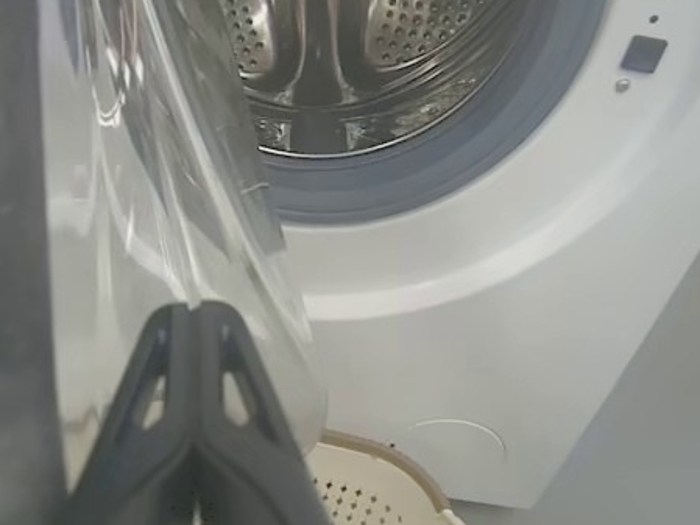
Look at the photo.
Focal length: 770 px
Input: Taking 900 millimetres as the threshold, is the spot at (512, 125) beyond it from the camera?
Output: no
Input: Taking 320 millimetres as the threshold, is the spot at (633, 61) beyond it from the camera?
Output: yes
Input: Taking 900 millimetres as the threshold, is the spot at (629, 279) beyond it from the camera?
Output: no
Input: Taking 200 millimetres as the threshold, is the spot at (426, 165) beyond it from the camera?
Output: yes
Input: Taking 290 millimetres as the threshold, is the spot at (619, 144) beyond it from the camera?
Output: yes
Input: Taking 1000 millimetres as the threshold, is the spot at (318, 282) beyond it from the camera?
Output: no
